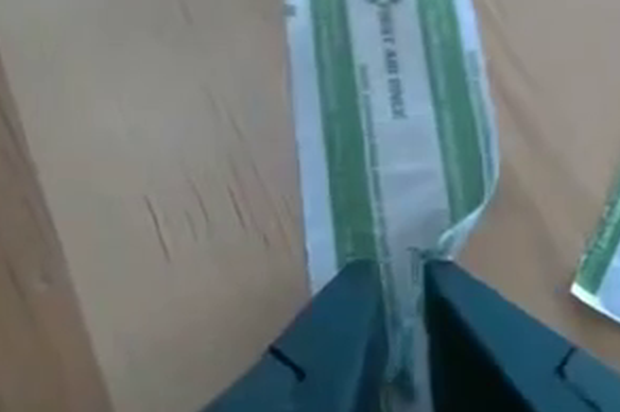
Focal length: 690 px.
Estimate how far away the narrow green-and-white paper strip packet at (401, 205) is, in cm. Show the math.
Real size ≈ 2.5 cm
Edges: (302, 214), (486, 199)
Size in pixels = √((486 − 302)² + (214 − 199)²) = 185 px
Distance = focal length × real size ÷ size in pixels = 690 × 2.5 ÷ 185 = 9.3 cm
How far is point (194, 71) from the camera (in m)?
0.098
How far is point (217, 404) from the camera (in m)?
0.063
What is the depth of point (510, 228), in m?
0.094
